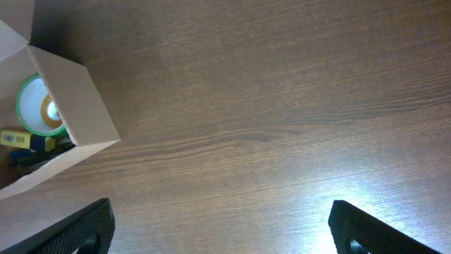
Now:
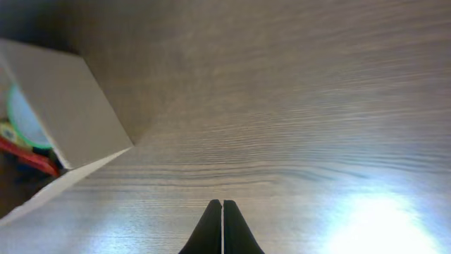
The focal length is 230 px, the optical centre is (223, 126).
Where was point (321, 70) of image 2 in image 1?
[260, 61]
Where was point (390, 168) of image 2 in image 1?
[315, 124]
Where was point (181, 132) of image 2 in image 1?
[162, 115]
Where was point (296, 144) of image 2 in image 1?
[249, 114]
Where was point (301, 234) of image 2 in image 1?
[261, 184]
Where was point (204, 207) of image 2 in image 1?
[184, 174]
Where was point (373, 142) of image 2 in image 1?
[301, 106]
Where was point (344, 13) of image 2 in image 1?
[270, 22]
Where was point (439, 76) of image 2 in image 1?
[334, 59]
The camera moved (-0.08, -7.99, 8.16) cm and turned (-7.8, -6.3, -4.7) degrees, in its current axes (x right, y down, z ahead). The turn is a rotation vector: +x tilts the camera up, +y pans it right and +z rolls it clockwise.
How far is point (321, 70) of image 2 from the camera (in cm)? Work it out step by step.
In image 1: (260, 61)
Lens distortion: small
Corrected for the turn = (260, 61) rotated by (7.8, 6.3, 4.7) degrees = (296, 28)
Parallax in y = 28 - 70 = -42 px
Pixels from centre = 28 - 126 = -98 px
Depth = (focal length · move down - pixels from centre · move ahead) / parallax = (230 · (-7.99) - (-98) · 8.16) / (-42) = (-1837.7 - (-799.68)) / (-42) = -1038.02 / (-42) = 24.7 cm
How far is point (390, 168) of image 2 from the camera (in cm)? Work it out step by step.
In image 1: (315, 124)
Lens distortion: small
Corrected for the turn = (315, 124) rotated by (7.8, 6.3, 4.7) degrees = (348, 101)
Parallax in y = 101 - 168 = -67 px
Pixels from centre = 101 - 126 = -25 px
Depth = (focal length · move down - pixels from centre · move ahead) / parallax = (230 · (-7.99) - (-25) · 8.16) / (-67) = (-1837.7 - (-204)) / (-67) = -1633.7 / (-67) = 24.4 cm
